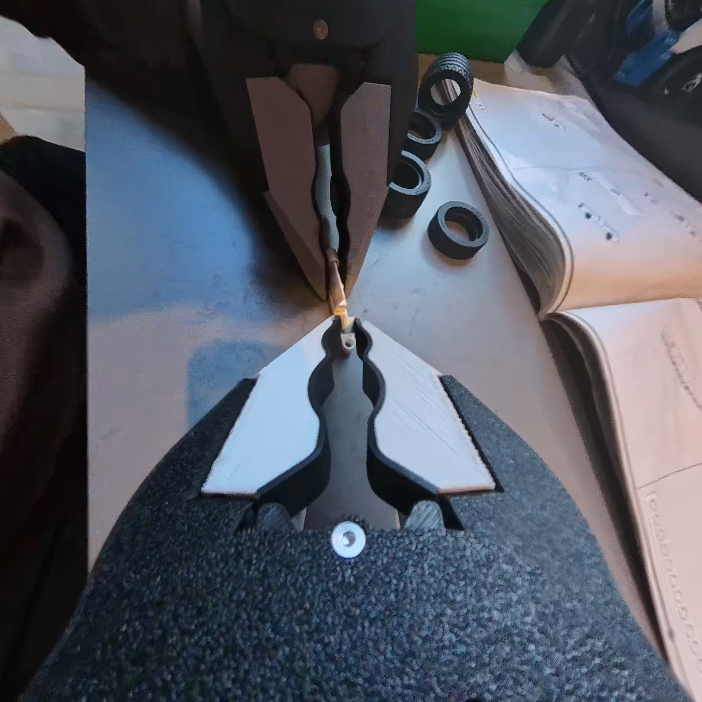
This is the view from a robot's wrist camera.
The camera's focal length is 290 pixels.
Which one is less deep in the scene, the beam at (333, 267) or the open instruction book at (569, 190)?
The beam
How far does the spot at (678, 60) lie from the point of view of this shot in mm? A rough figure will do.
About 282 mm
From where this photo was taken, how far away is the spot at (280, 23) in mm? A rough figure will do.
About 113 mm
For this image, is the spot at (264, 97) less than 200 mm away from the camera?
Yes
